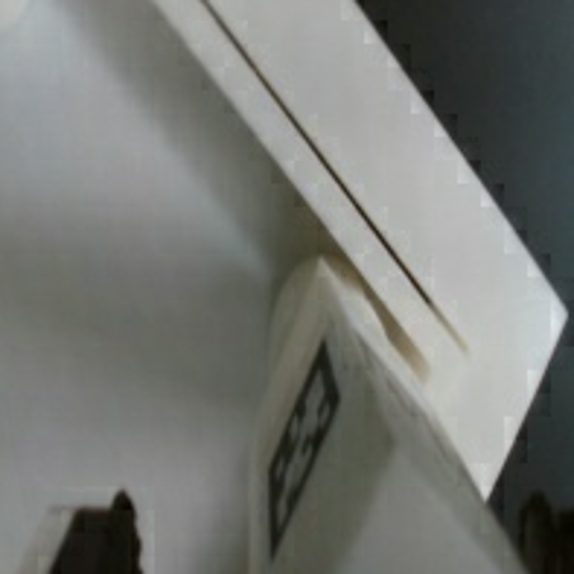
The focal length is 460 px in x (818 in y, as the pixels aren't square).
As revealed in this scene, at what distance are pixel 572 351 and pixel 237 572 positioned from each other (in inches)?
4.81

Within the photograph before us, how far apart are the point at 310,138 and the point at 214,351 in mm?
55

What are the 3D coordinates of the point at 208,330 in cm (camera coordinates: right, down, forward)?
(-2.5, 0.8, 14.5)

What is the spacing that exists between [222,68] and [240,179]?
3.3 cm

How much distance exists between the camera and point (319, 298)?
0.345 ft

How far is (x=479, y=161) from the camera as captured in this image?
146 millimetres

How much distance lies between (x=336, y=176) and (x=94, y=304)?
3.08 inches

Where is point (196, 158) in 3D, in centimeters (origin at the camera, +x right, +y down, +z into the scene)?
(-2.7, -2.2, 13.9)

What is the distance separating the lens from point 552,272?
0.152 m

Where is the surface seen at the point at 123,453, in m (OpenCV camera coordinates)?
(-0.052, 0.030, 0.148)

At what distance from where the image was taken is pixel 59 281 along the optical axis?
0.141 meters

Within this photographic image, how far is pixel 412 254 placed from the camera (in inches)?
4.61

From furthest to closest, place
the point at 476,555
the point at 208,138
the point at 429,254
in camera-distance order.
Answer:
the point at 208,138, the point at 429,254, the point at 476,555

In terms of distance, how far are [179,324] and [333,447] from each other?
86 mm

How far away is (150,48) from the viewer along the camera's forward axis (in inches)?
5.29

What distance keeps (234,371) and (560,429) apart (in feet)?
0.374

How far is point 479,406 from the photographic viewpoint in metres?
0.123

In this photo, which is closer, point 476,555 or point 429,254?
point 476,555

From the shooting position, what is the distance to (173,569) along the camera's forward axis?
154 mm

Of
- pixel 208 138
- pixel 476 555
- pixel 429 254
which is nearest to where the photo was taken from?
pixel 476 555

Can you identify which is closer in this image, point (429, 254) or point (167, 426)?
point (429, 254)

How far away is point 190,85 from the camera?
136 mm
